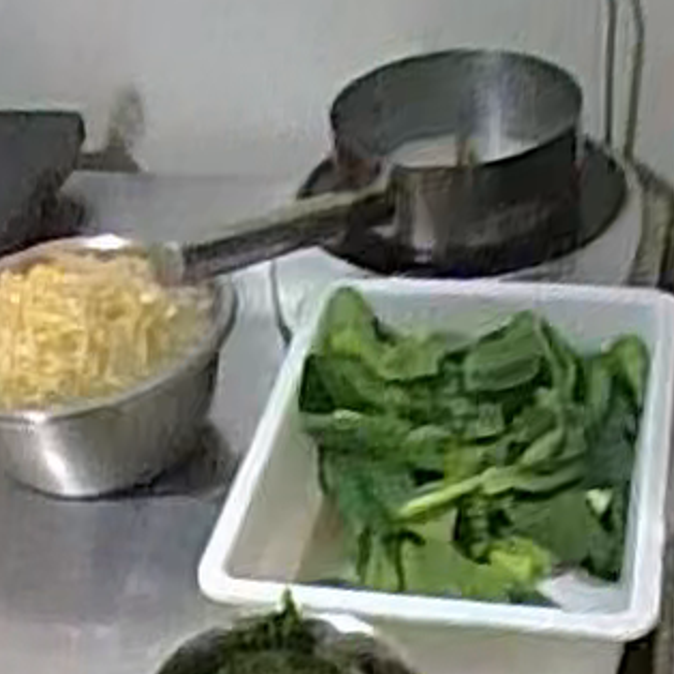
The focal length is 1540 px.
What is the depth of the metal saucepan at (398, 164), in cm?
112.5
